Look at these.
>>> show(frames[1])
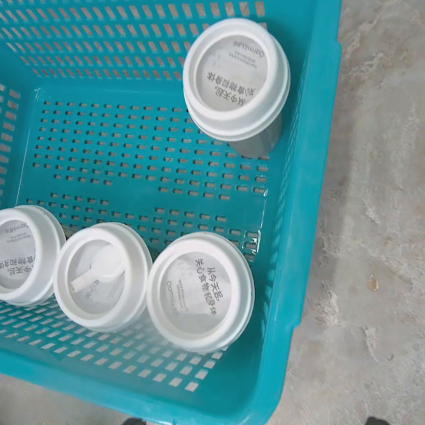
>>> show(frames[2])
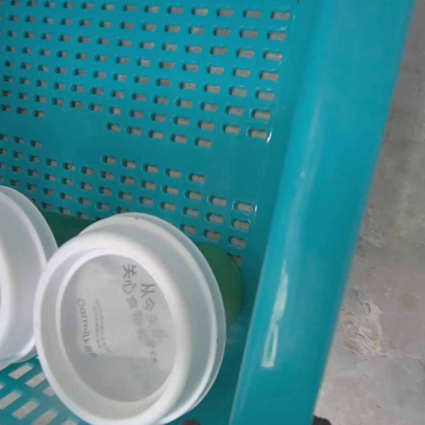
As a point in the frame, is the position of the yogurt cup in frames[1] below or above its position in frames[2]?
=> above
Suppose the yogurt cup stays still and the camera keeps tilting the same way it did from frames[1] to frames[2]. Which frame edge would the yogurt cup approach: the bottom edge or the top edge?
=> the bottom edge
